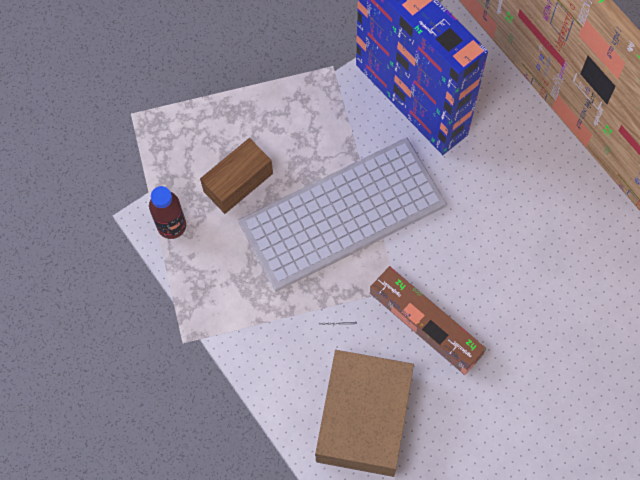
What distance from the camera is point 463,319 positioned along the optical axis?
1.91 m

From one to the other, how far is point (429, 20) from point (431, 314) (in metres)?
0.43

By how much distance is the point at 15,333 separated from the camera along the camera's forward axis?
104.18 inches

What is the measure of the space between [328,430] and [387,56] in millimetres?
571

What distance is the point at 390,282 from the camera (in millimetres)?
1891

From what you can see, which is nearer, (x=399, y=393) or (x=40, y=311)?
(x=399, y=393)

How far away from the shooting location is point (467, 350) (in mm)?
1854

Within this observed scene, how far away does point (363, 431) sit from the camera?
1.78 meters

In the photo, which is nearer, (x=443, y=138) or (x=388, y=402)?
(x=388, y=402)

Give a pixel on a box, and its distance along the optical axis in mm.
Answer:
(427, 320), 1870 mm

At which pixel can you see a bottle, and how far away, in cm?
(167, 213), 187.0 cm

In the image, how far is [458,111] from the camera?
1.87 m

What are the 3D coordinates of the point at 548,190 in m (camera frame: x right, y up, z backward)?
(0.360, 0.078, -1.981)

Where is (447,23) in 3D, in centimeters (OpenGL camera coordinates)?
(17.8, 30.3, -175.8)

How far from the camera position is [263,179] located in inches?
78.05

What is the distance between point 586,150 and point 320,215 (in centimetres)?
43.9

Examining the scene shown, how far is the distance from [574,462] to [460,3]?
2.543 ft

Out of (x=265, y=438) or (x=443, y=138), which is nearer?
(x=443, y=138)

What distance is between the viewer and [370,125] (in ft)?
6.63
